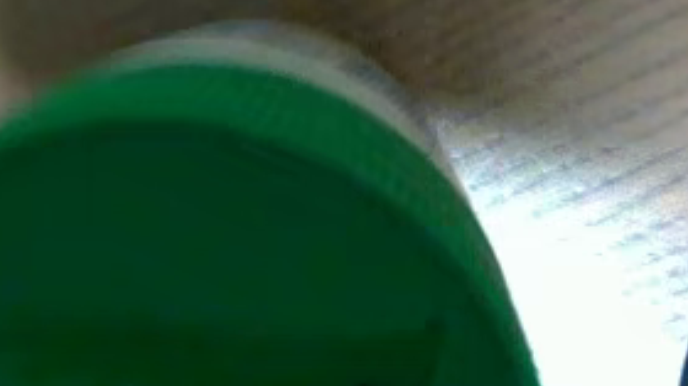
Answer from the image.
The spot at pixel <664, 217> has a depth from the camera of 5.9 inches.
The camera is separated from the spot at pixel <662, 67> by 5.6 inches.
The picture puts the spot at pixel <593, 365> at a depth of 6.2 inches.
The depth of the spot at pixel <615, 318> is 6.1 inches.
